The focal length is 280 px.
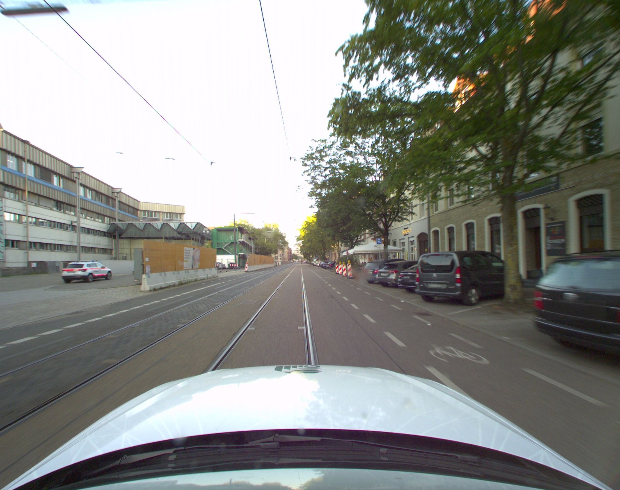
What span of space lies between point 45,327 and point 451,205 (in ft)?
74.6

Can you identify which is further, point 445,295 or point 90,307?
point 90,307

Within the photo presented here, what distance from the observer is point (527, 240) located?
14.0 metres

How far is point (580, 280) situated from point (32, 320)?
13.8m

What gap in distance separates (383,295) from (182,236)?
53177mm

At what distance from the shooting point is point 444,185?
29.4 feet

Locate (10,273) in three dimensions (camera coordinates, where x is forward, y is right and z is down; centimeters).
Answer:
(2581, -2985, 284)

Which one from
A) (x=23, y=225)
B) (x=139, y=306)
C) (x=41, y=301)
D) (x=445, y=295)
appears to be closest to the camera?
(x=445, y=295)

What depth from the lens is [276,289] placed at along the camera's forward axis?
1547cm

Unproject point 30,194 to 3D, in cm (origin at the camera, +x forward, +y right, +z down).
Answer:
(3237, -3417, -604)

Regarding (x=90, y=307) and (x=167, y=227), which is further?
(x=167, y=227)

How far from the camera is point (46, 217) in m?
34.4

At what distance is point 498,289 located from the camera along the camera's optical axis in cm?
961

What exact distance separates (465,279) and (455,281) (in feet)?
0.94

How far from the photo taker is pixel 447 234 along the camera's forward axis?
20.8 m

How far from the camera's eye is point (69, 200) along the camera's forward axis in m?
38.7

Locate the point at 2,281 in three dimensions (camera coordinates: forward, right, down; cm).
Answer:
(2065, -2455, 285)

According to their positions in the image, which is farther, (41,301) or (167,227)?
(167,227)

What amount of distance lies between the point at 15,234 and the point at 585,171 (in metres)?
47.2

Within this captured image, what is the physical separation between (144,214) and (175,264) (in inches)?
2125

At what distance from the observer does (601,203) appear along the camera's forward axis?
1070cm

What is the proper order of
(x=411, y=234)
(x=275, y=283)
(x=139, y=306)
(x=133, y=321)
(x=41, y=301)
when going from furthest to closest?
(x=411, y=234) → (x=275, y=283) → (x=41, y=301) → (x=139, y=306) → (x=133, y=321)

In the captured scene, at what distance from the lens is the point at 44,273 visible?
3031 cm
